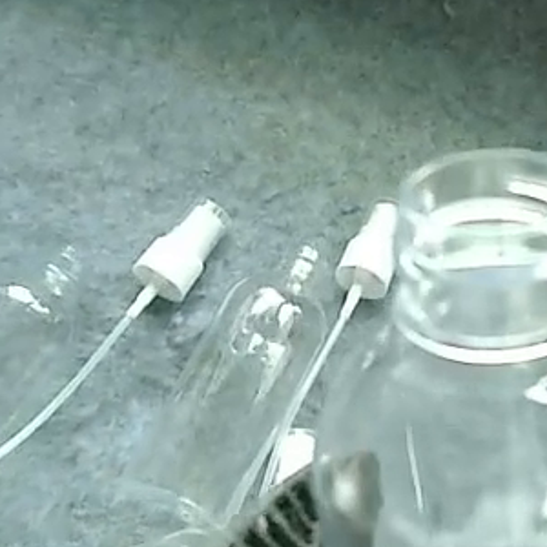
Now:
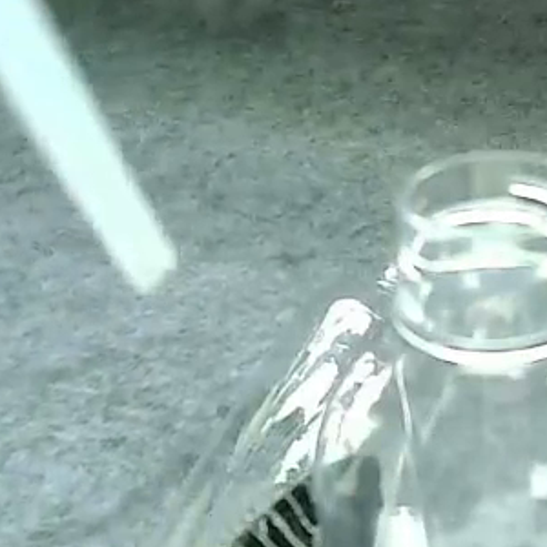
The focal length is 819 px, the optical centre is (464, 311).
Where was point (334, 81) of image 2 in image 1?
[253, 35]
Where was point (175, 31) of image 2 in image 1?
out of view
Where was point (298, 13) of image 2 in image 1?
out of view
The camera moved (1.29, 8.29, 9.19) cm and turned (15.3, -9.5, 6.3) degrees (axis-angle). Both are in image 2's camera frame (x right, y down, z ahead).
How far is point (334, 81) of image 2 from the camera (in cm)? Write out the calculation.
In image 1: (253, 35)
Lens distortion: small
Corrected for the turn = (253, 35) rotated by (-15.3, 9.5, -6.3) degrees = (385, 283)
Disparity in y = 283 - 81 = 202 px
Pixels from centre = 283 - 311 = -28 px
Depth = (focal length * move down - pixels from centre * move ahead) / disparity = (819 * 8.29 - (-28) * 9.19) / 202 = (6789.51 - (-257.32)) / 202 = 7046.83 / 202 = 34.9 cm
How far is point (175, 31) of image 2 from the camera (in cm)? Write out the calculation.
In image 1: out of view, so can't triangulate
Depth: about 38.4 cm
